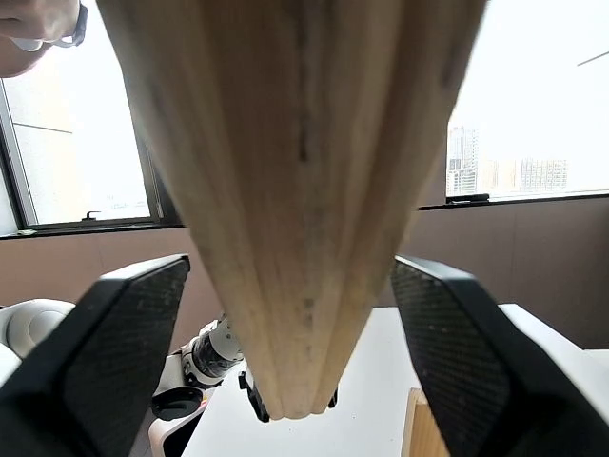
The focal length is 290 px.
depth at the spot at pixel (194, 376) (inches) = 15.1
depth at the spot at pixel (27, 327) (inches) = 11.7
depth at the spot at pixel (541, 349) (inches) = 2.0
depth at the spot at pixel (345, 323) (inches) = 4.1
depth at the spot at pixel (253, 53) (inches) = 1.9
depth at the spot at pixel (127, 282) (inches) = 2.8
